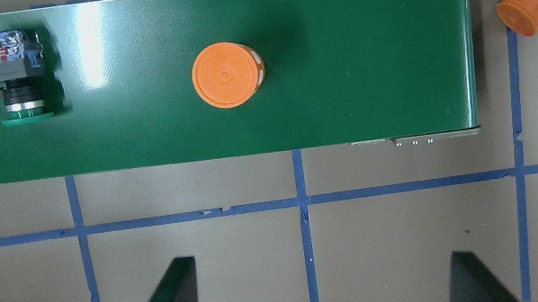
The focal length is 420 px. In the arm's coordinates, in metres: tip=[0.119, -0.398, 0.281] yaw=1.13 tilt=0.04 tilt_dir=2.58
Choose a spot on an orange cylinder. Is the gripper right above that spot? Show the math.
Orange cylinder: pixel (228, 68)
Going straight down, the gripper lands at: (300, 147)
Gap right in the picture ~ -0.054 m
Gap up in the picture ~ 0.081 m
Picture right, in the arm's axes = (cos(yaw), sin(yaw)) = (cos(1.13), sin(1.13)) = (0.427, 0.904)
Picture up, in the arm's axes = (-sin(yaw), cos(yaw)) = (-0.904, 0.427)
Move = gap right * picture right + gap up * picture up = -0.054 * (0.427, 0.904) + 0.081 * (-0.904, 0.427) = (-0.096, -0.014) m
Goal = tip + move = (0.119, -0.398) + (-0.096, -0.014) = (0.023, -0.412) m
Distance to move = sqrt((-0.096)**2 + (-0.014)**2) = 0.097 m
Lined up (within 0.02 m)? 0.097 >= 0.02, so no
